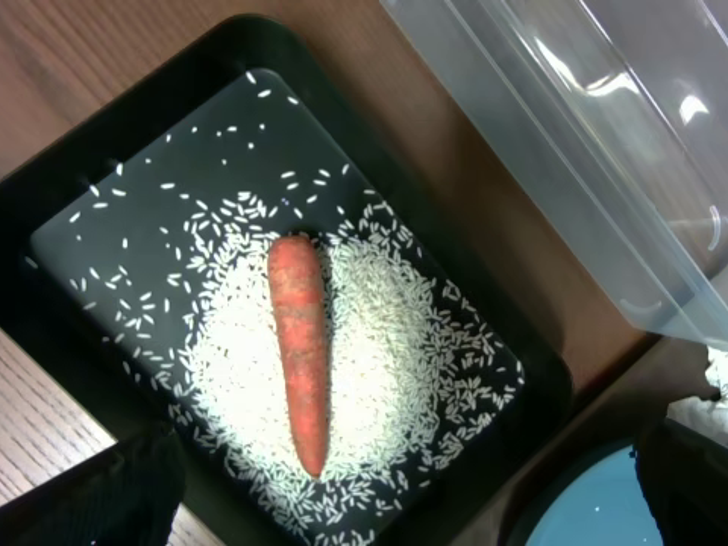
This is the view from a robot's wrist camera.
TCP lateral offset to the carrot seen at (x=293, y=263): 5.8cm left
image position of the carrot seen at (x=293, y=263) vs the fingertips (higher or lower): higher
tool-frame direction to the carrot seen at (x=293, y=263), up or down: down
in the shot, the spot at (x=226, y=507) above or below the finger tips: below
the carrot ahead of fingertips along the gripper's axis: 15.9cm
